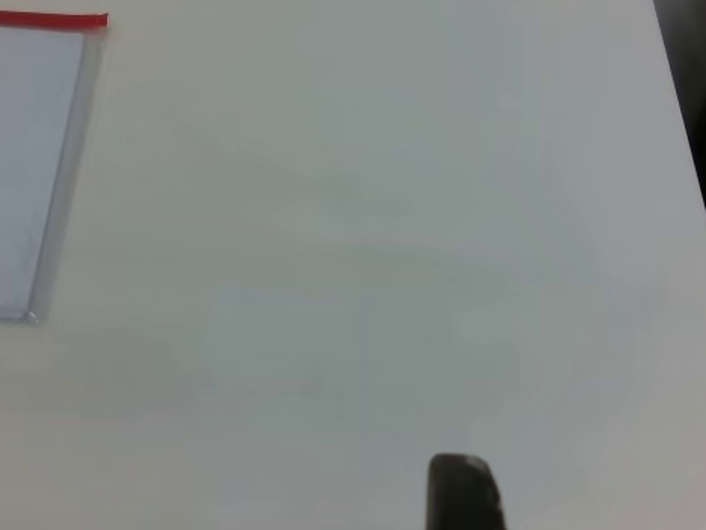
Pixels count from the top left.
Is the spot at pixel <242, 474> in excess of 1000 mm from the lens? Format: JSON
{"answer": false}
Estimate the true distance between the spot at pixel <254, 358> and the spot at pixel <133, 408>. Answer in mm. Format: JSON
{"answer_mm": 71}
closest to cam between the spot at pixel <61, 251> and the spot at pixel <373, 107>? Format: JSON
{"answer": "spot at pixel <61, 251>"}
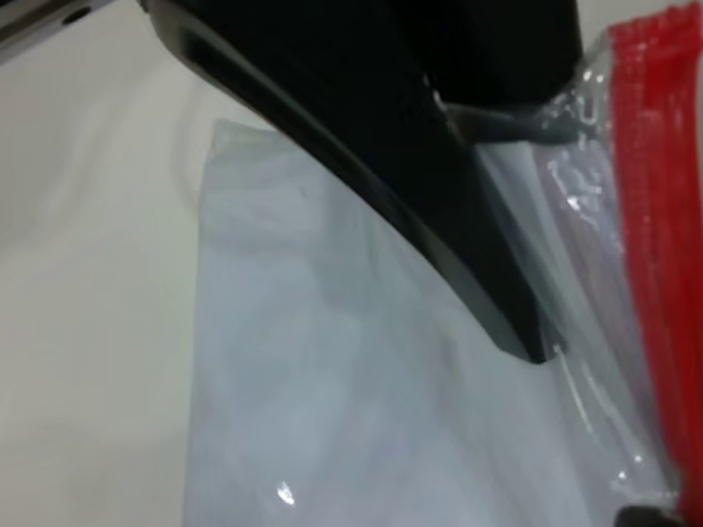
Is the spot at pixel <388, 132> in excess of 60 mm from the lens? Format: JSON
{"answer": true}
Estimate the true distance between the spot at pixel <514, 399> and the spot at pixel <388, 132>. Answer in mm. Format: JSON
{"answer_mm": 141}
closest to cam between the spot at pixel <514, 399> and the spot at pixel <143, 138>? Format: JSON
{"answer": "spot at pixel <514, 399>"}
